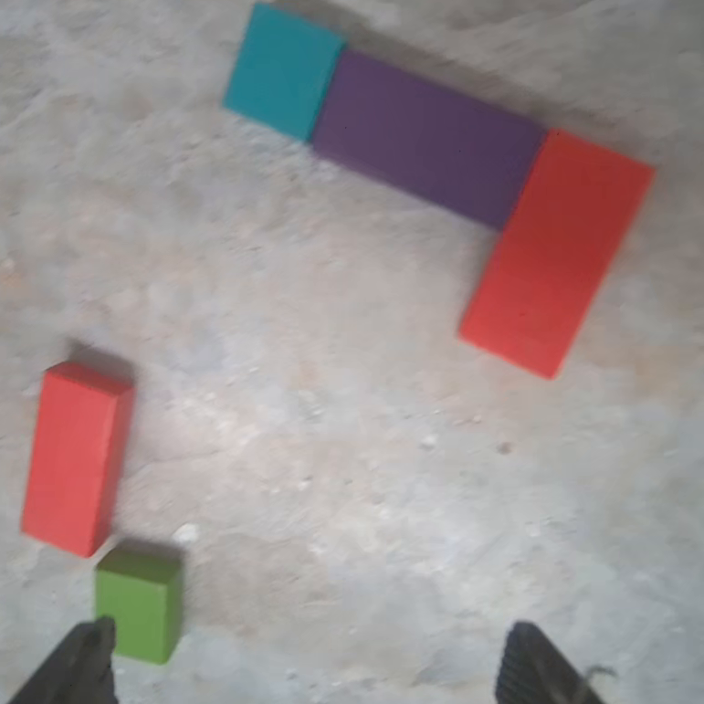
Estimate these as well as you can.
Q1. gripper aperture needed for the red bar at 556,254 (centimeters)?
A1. 3.0 centimeters

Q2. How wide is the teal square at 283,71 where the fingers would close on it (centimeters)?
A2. 2.9 centimeters

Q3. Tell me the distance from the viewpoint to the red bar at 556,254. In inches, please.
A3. 6.7 inches

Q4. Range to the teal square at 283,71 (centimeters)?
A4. 18.1 centimeters

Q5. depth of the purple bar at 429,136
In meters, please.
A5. 0.175 meters

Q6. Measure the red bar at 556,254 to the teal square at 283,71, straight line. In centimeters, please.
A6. 9.2 centimeters

